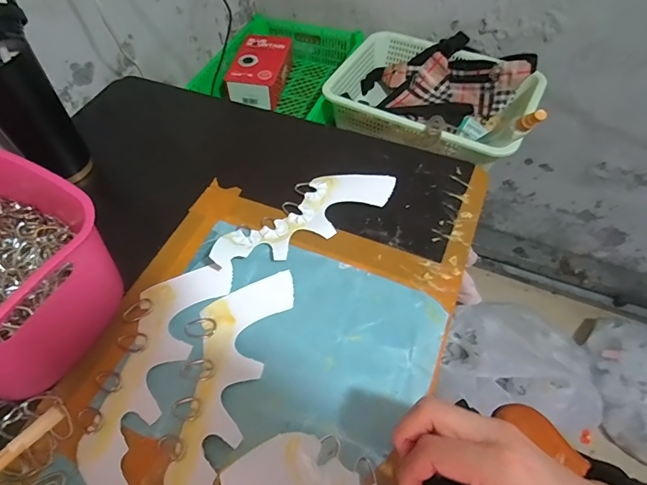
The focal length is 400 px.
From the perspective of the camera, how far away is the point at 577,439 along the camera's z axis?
108.7 cm

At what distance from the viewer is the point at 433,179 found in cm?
51.7

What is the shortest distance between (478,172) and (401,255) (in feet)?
0.530

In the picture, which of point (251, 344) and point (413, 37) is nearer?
point (251, 344)

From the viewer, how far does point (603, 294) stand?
1.224 meters

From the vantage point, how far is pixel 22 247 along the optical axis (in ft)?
1.314

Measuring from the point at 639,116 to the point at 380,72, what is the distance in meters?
0.583

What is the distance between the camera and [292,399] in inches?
14.27

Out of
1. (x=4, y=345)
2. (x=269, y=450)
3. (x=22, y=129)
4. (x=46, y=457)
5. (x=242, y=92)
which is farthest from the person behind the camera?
(x=242, y=92)

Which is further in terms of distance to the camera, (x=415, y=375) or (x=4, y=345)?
(x=415, y=375)

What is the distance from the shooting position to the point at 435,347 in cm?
38.8

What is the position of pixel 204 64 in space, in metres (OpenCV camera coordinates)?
(-0.262, -0.390, 0.860)

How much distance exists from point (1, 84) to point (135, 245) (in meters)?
0.251

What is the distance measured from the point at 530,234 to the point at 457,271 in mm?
951

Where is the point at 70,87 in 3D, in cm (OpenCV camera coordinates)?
(-38.9, -23.7, 58.8)

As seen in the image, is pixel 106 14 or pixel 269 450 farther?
pixel 106 14

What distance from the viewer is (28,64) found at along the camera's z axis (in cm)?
41.4

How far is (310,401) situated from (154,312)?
18.0 centimetres

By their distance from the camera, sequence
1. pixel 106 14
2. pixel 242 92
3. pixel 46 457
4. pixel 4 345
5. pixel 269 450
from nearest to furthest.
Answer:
pixel 269 450 → pixel 4 345 → pixel 46 457 → pixel 106 14 → pixel 242 92

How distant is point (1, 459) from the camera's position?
216 millimetres

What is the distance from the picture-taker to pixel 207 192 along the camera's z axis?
0.501m

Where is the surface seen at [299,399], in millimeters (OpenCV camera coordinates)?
(-22, 141, 362)

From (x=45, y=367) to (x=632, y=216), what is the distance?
4.292ft
